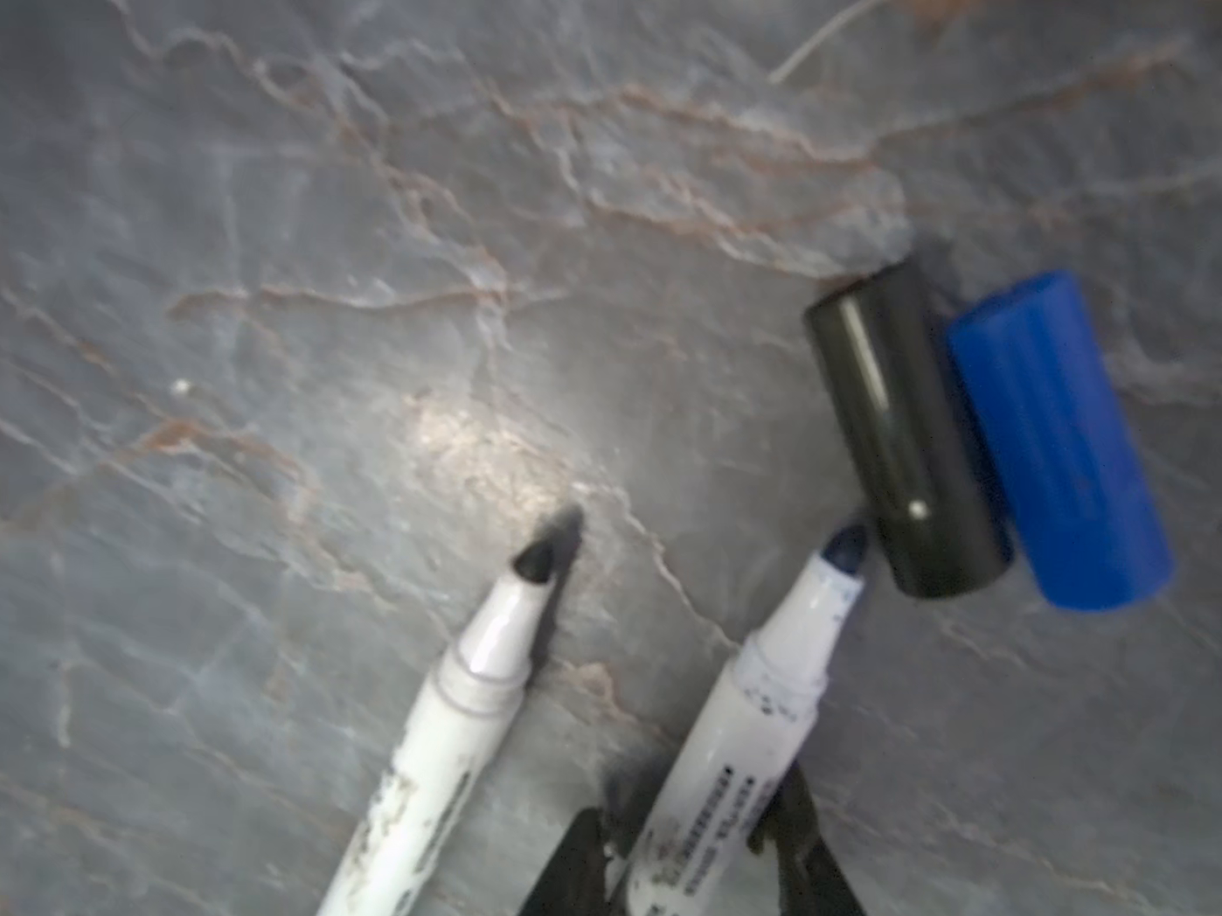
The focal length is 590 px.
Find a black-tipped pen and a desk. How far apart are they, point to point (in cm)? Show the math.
Black-tipped pen: at (432, 773), depth ~ 8.1 cm
Desk: at (204, 273), depth ~ 7.7 cm
Offset in the image plane ~ 6.9 cm
Depth offset = 8.1 - 7.7 = 0.4 cm
Straight-line distance = sqrt(offset in the image plane**2 + depth offset**2) = sqrt(6.9**2 + 0.4**2) = 6.9 cm
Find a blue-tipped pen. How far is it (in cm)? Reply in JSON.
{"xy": [757, 717], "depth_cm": 7.6}
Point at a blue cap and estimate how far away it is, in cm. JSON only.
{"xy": [1058, 445], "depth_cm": 6.2}
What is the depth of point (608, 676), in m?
0.089
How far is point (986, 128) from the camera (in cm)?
6.4
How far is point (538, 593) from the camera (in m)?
0.076
